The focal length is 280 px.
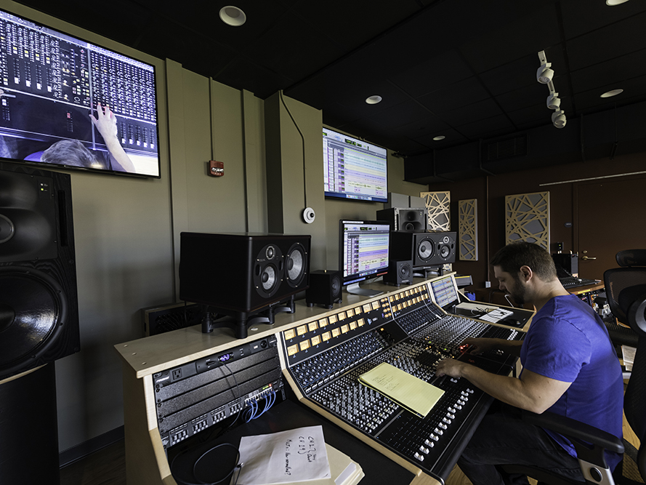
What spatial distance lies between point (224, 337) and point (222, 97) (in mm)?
2035

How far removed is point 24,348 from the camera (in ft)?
2.93

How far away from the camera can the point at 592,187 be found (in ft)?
13.6

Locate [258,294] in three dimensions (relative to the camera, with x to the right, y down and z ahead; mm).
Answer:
(-235, 188, 996)

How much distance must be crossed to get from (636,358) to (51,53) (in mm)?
3064

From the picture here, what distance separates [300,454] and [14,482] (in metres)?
1.09

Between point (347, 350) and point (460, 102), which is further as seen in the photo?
point (460, 102)

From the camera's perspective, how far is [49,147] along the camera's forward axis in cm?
145

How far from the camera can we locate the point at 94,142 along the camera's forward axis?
1.59 meters

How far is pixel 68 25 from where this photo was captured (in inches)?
61.3

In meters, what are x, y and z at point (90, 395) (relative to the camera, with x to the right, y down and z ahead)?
(-1.41, 0.93, 1.63)

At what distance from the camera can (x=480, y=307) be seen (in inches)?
93.1

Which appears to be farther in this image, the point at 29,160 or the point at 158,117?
the point at 158,117

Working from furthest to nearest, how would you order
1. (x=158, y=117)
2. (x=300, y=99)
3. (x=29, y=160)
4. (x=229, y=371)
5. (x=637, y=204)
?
(x=637, y=204) > (x=300, y=99) > (x=158, y=117) > (x=29, y=160) > (x=229, y=371)

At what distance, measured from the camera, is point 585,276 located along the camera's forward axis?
4.24 meters

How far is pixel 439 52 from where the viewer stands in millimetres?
1919

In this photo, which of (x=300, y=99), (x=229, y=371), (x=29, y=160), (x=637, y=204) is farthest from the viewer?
(x=637, y=204)

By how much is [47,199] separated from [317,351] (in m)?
1.17

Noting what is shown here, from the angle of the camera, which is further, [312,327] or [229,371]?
[312,327]

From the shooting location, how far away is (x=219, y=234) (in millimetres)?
993

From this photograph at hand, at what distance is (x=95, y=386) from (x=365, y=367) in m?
1.67

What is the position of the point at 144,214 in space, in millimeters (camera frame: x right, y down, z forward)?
(-1205, -185, 1839)

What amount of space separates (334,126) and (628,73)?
8.68 ft
